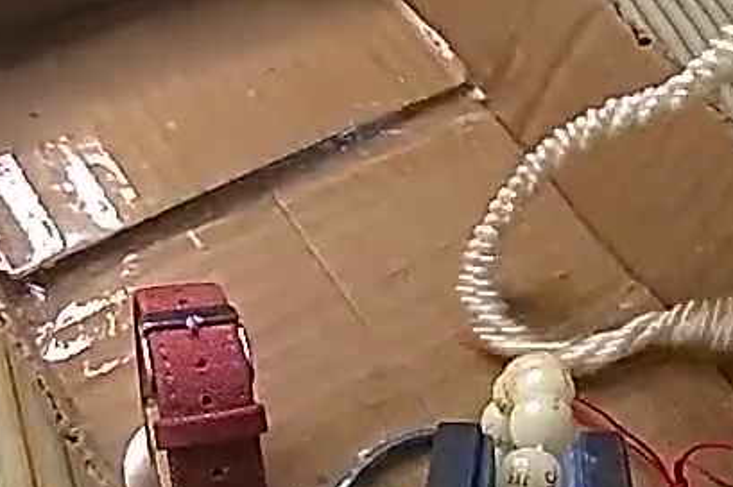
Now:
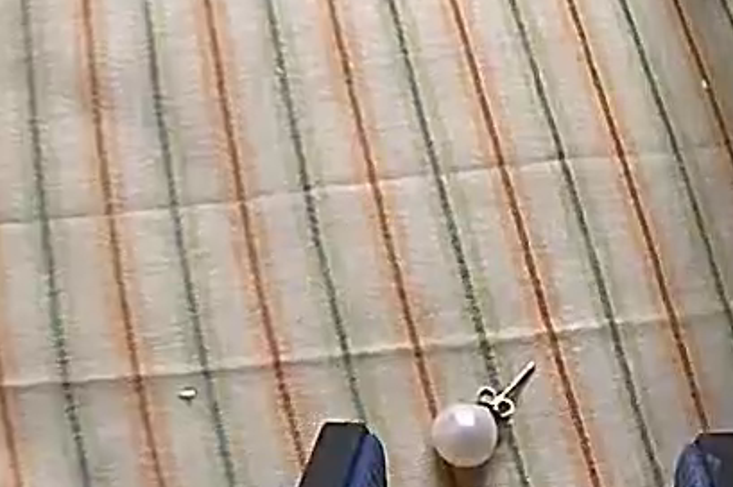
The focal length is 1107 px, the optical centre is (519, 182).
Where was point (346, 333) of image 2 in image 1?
out of view
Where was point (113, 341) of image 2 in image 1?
out of view
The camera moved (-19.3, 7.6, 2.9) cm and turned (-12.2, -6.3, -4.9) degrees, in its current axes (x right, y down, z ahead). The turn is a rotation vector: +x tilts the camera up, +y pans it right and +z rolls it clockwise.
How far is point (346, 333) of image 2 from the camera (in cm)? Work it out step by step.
In image 1: out of view, so can't triangulate
Depth ~ 14.7 cm
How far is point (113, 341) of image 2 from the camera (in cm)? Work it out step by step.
In image 1: out of view, so can't triangulate
Depth ~ 13.9 cm
